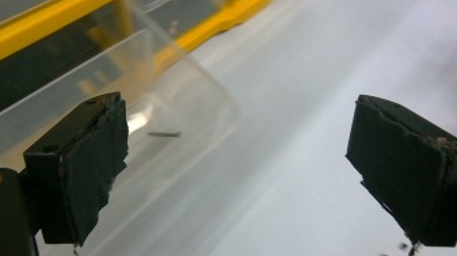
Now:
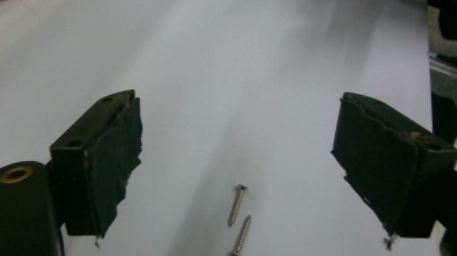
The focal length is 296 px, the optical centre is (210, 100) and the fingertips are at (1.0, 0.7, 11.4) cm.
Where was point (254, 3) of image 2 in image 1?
[419, 90]
